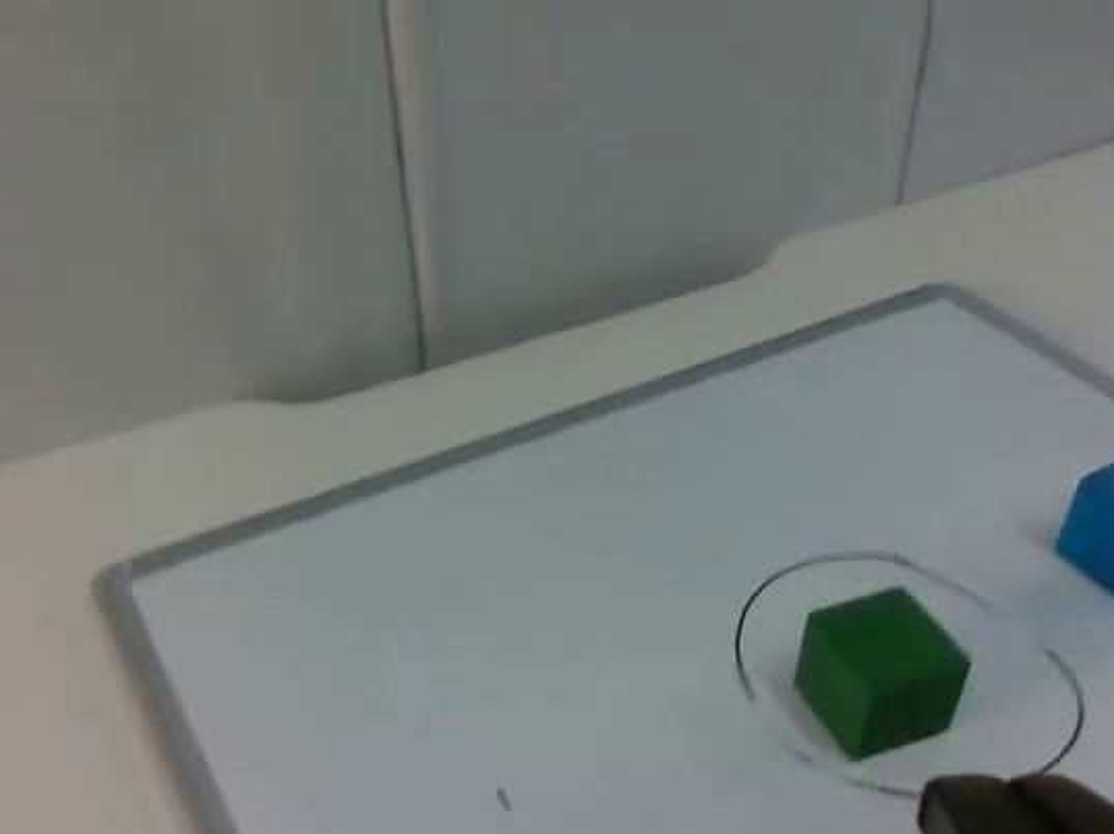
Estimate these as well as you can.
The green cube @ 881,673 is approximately 7.4 centimetres in width.
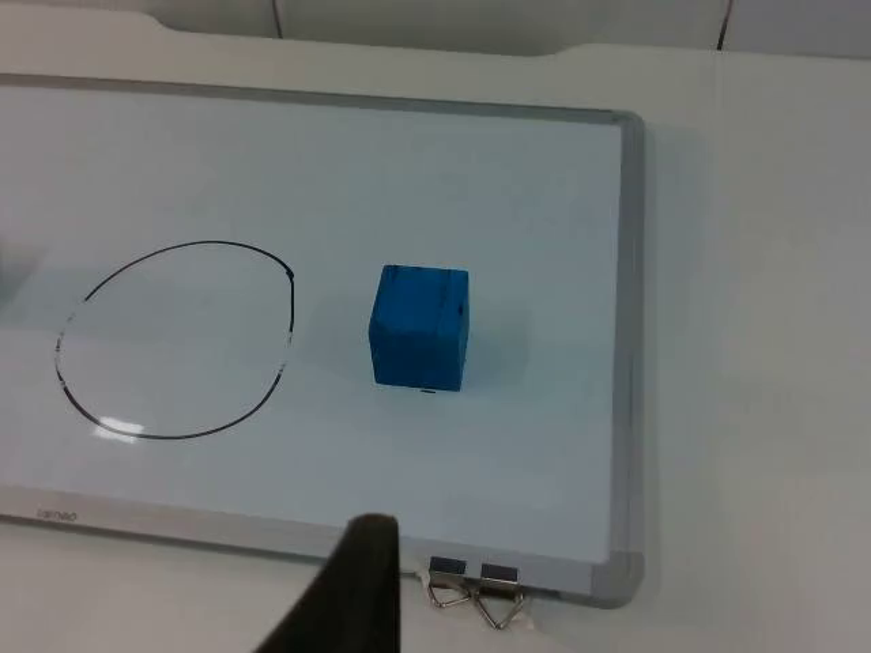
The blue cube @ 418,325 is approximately 5.2 centimetres in width.
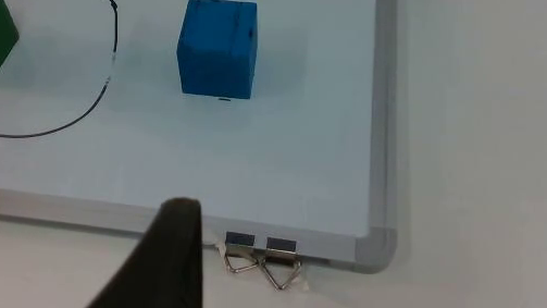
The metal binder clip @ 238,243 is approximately 1.9 centimetres in width.
